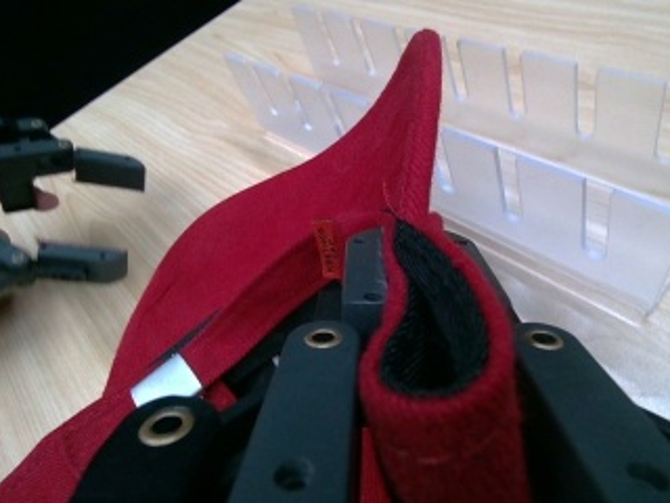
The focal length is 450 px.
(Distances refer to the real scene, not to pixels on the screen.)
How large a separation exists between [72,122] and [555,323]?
497 mm

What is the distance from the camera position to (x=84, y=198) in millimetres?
387

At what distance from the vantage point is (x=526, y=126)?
0.823 ft

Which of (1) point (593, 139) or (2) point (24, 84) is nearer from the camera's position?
(1) point (593, 139)

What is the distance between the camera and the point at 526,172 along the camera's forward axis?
0.584ft

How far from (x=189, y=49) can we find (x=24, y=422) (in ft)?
1.326

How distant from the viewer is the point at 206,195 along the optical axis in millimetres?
337

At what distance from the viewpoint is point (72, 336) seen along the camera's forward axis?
0.965ft

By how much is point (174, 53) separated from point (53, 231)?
25.4 centimetres

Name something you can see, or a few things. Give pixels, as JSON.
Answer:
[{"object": "clear slotted acrylic rack", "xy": [555, 158]}]

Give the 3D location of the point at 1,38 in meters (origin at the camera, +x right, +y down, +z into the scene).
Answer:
(-0.456, -0.292, 0.647)

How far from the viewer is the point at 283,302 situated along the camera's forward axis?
0.155 meters

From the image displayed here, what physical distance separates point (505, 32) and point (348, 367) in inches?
14.33

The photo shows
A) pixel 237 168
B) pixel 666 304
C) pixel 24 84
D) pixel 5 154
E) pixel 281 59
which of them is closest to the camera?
pixel 666 304

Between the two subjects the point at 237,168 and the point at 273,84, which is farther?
the point at 237,168

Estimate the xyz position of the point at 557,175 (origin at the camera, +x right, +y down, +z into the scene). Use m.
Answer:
(0.085, -0.029, 0.167)

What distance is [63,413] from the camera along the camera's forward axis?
25.9 centimetres

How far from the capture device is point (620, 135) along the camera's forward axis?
21.0cm
